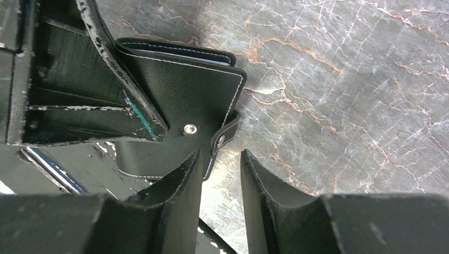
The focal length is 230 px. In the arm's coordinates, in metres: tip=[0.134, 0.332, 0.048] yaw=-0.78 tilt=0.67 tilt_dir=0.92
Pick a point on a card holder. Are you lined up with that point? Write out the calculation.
Card holder: pixel (192, 87)
Going straight down, the gripper lands at: (224, 142)
Error right in the picture: about -0.018 m
Error up in the picture: about 0.043 m
Picture right, in the arm's axes = (cos(yaw), sin(yaw)) = (cos(-0.78), sin(-0.78)) = (0.711, -0.703)
Picture up, in the arm's axes = (-sin(yaw), cos(yaw)) = (0.703, 0.711)
Move = error right * picture right + error up * picture up = -0.018 * (0.711, -0.703) + 0.043 * (0.703, 0.711) = (0.017, 0.043) m
New position = tip + move = (0.134, 0.332) + (0.017, 0.043) = (0.151, 0.375) m
Length of the move = sqrt(0.017^2 + 0.043^2) = 0.046 m
Lined up (within 0.02 m)? 0.046 >= 0.02, so no
